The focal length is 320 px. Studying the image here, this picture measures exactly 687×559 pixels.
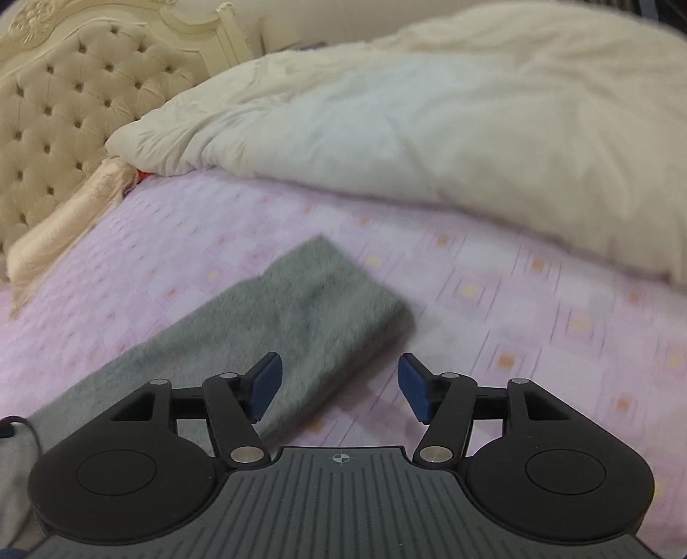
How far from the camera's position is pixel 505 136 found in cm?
18.7

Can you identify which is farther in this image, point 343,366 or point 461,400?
point 343,366

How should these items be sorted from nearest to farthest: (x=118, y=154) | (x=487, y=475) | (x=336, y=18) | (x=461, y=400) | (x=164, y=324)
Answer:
(x=487, y=475), (x=461, y=400), (x=164, y=324), (x=118, y=154), (x=336, y=18)

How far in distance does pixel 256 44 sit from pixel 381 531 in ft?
5.894

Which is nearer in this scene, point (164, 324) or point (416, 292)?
point (416, 292)

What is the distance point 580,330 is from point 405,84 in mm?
302

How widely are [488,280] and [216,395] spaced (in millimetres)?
176

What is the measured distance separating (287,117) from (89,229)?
2.289 feet

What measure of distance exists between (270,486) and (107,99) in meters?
1.414

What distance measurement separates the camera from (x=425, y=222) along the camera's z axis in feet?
0.826

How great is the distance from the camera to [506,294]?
18.1 centimetres

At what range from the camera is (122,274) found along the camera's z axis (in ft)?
1.245

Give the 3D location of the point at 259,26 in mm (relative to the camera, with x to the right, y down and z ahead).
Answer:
(-411, -1325, 1179)

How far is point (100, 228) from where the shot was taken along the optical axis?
0.626 meters

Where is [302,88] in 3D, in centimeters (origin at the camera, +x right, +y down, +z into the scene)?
(-6.8, -35.8, 49.3)

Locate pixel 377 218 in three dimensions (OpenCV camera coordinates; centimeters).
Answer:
(3.2, -6.0, 27.4)

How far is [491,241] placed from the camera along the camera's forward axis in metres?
0.215

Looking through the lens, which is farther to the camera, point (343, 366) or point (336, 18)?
point (336, 18)

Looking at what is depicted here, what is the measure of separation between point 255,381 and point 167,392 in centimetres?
2.8

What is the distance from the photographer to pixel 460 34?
424 millimetres

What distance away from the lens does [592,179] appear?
0.475ft

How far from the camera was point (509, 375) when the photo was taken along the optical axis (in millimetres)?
147

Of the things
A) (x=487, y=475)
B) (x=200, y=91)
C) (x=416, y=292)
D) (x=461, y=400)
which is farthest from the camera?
(x=200, y=91)
